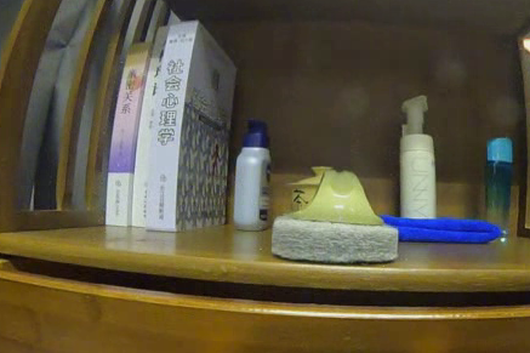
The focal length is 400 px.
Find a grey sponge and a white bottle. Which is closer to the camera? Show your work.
Grey sponge: pixel (308, 240), depth ≈ 21.3 cm
White bottle: pixel (416, 146), depth ≈ 46.3 cm
Comparison: 21.3 < 46.3
Answer: grey sponge
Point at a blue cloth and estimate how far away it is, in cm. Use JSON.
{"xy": [416, 228], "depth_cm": 38.4}
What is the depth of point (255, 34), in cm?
54.1
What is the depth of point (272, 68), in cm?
54.4
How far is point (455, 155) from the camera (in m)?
0.547
